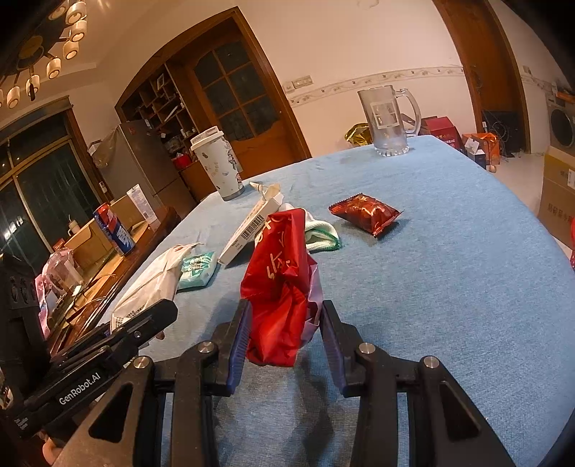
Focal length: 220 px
* **the crumpled red wrapper width, estimated:** 5 centimetres
* **closer: the dark red snack packet or the crumpled red wrapper:** The crumpled red wrapper
* **estimated 3D distance, the crumpled red wrapper at (x=280, y=280) to the green-edged white cloth at (x=320, y=233):** 14 centimetres
* **the green-edged white cloth distance from viewpoint:** 24 centimetres
